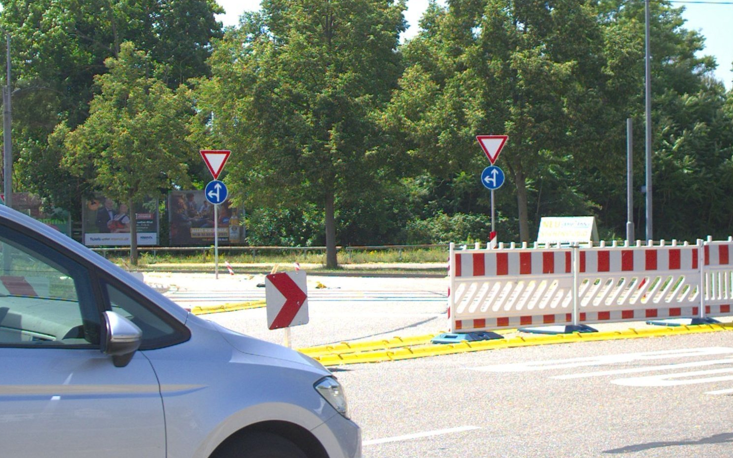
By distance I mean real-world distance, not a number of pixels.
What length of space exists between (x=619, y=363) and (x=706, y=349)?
2118 mm

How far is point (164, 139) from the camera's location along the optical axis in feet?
216

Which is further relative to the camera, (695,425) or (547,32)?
(547,32)

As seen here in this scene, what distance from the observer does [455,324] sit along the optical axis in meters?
21.1

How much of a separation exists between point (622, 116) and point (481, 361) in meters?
38.6

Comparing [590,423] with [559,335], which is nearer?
[590,423]

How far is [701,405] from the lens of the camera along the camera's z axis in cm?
1296

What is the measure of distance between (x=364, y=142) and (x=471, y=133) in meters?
5.20

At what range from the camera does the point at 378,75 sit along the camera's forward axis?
6053cm

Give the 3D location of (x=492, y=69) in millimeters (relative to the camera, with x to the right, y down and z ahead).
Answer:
(4137, -5214, 55303)

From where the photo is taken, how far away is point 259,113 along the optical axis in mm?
59497

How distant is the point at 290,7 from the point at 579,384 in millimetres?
47489

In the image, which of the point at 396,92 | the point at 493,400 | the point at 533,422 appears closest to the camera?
the point at 533,422

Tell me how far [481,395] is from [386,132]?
45.8 m

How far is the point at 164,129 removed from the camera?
6489 cm

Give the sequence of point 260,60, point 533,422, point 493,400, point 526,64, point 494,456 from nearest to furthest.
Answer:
point 494,456 < point 533,422 < point 493,400 < point 526,64 < point 260,60

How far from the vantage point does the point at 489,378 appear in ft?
48.6

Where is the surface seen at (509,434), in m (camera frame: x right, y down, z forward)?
(0.96, 1.37, 11.33)

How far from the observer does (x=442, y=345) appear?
1823 cm

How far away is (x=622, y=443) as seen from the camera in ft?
36.0

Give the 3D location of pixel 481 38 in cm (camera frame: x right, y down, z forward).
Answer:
(399, -660, 5861)

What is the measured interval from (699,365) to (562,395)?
3178mm
